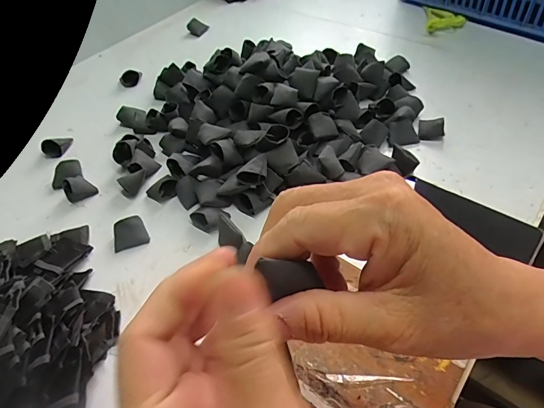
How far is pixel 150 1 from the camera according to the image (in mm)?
1242

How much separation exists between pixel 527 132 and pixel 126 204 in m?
0.578

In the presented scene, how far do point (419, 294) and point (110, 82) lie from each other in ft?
2.471

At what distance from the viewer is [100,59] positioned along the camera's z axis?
2.632 feet

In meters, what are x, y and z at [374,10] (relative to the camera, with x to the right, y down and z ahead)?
(0.215, -0.408, 0.807)

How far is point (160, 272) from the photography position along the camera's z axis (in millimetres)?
446

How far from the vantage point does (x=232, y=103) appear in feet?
1.855

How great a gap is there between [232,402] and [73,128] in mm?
645

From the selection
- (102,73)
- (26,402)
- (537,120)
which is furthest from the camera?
(102,73)

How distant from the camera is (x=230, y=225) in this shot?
440 mm

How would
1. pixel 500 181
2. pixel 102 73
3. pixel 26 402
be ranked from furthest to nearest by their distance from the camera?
pixel 102 73 > pixel 500 181 > pixel 26 402

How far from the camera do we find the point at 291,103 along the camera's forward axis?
1.772 ft

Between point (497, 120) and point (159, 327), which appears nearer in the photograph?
point (159, 327)

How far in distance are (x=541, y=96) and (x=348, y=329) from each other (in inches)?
24.63

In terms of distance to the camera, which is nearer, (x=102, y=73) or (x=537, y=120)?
(x=537, y=120)

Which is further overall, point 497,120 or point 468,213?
point 497,120

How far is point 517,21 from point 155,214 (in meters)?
0.717

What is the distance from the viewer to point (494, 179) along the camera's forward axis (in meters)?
0.493

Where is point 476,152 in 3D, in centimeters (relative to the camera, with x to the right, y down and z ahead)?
(28.0, -7.0, 52.5)

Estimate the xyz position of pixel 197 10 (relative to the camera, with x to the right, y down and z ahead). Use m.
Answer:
(-0.175, -0.457, 0.903)

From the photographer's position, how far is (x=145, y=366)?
12.6cm

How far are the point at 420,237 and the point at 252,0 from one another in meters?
0.956

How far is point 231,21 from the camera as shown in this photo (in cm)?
87.8
